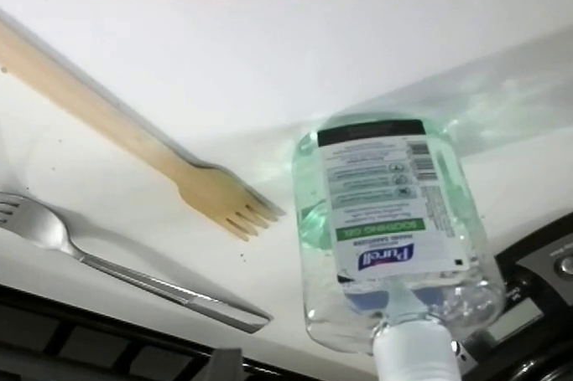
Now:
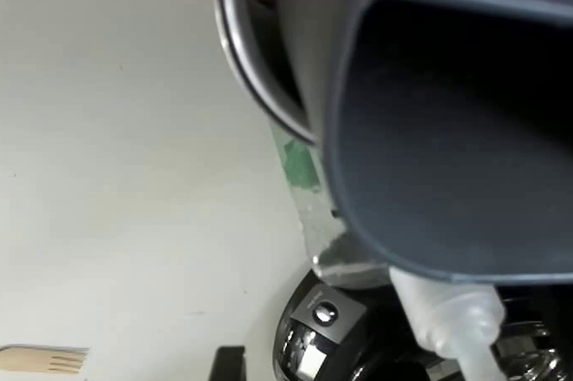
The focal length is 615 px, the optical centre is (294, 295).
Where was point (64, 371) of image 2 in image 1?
[237, 230]
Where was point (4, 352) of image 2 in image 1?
[205, 173]
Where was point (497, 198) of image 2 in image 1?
out of view
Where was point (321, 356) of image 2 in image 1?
[537, 315]
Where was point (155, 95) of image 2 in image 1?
out of view
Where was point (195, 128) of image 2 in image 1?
out of view
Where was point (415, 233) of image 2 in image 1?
out of view
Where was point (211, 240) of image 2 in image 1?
[519, 132]
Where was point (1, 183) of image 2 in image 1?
out of view
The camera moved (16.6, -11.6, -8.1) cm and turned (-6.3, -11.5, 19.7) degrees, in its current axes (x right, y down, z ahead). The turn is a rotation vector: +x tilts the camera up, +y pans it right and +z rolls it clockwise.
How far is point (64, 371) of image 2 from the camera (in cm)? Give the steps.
Match in image 1: (237, 230)
Lens distortion: small
Corrected for the turn = (237, 230) rotated by (6.3, 11.5, -19.7) degrees = (328, 164)
Parallax in x = 328 - 64 = 264 px
Pixels from centre = 328 - 294 = 34 px
Depth = (focal length * move right - pixels from centre * move ahead) / parallax = (615 * 16.6 - 34 * (-8.1)) / 264 = (10209 - (-275.4)) / 264 = 10484.4 / 264 = 39.7 cm
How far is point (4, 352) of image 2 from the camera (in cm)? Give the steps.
Match in image 1: (205, 173)
Lens distortion: small
Corrected for the turn = (205, 173) rotated by (6.3, 11.5, -19.7) degrees = (278, 121)
Parallax in x = 278 - 4 = 274 px
Pixels from centre = 278 - 294 = -16 px
Depth = (focal length * move right - pixels from centre * move ahead) / parallax = (615 * 16.6 - (-16) * (-8.1)) / 274 = (10209 - 129.6) / 274 = 10079.4 / 274 = 36.8 cm
